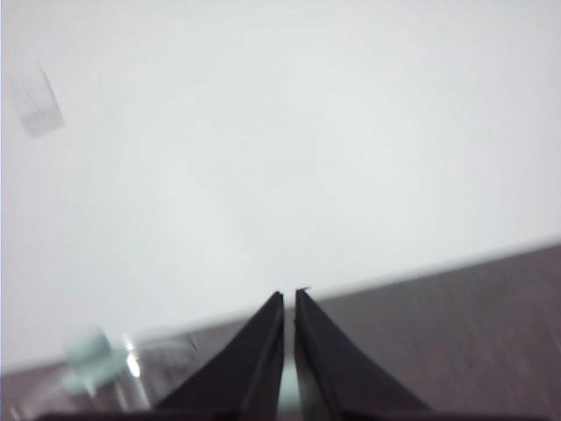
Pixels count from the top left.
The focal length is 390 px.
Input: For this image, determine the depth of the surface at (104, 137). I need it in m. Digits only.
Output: 0.763
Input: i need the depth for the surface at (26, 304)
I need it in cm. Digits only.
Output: 87.2
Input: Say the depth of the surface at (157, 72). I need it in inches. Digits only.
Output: 28.4
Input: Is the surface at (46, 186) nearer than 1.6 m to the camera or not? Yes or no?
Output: Yes
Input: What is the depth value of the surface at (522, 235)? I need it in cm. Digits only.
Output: 68.4
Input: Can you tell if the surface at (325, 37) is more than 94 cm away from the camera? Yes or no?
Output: No
